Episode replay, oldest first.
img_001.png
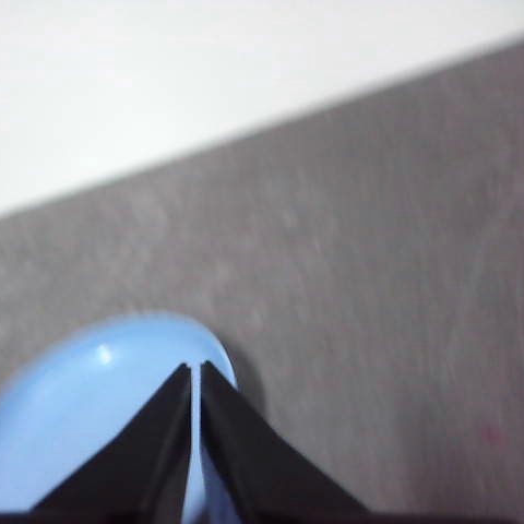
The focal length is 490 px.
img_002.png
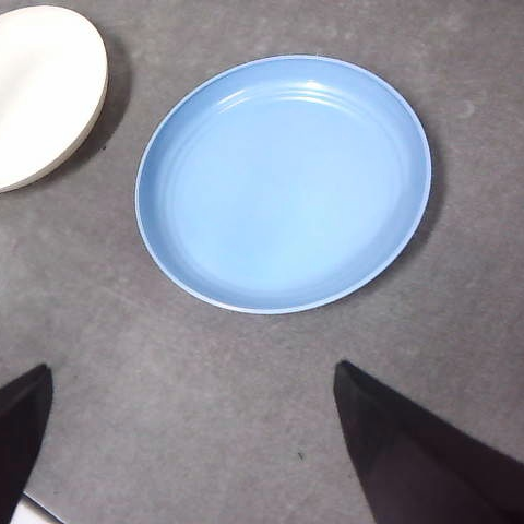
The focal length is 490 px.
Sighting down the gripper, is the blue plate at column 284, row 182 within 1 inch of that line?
No
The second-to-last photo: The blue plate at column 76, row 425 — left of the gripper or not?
Yes
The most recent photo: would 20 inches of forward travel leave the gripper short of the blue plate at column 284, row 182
No
